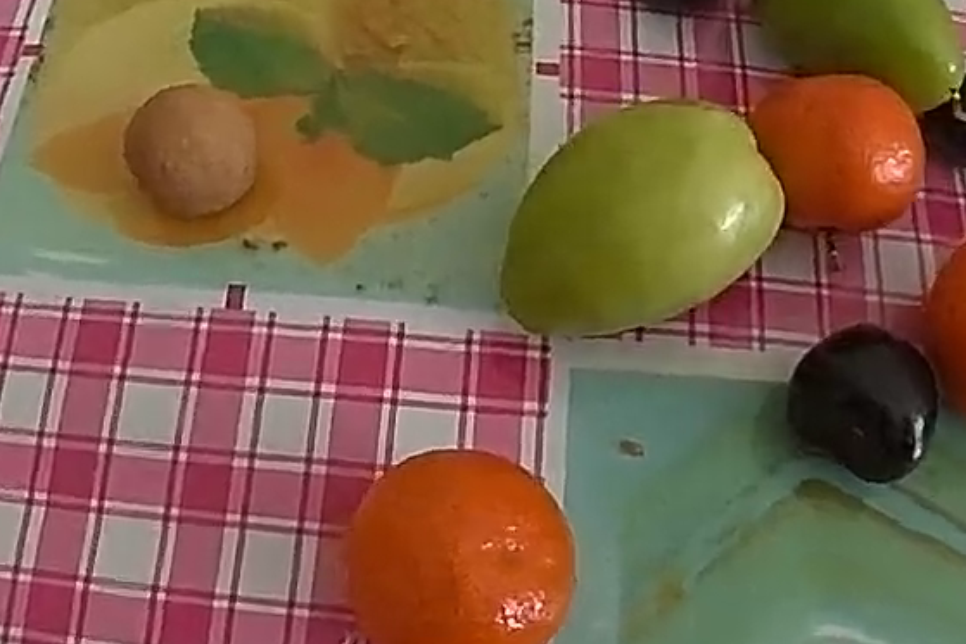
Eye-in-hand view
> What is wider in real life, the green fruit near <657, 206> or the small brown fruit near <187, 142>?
the green fruit
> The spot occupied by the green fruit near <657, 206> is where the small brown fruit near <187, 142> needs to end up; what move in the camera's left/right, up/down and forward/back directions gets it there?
right by 82 mm, down by 16 mm, back by 25 mm
